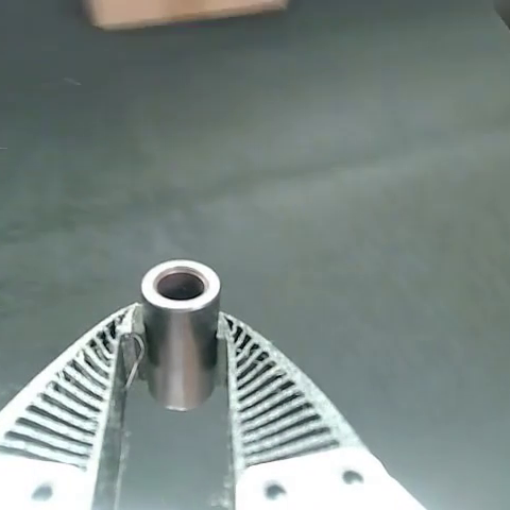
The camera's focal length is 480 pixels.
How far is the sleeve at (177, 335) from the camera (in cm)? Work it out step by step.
Actual span ≈ 1.8 cm
Edges: (146, 335), (217, 335)
Span in the image = 217 − 146 = 71 px
Distance = focal length × actual span / span in the image = 480 × 1.8 / 71 = 12.2 cm
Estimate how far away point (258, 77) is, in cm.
44.6
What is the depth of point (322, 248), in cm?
37.0
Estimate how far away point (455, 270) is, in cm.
36.9
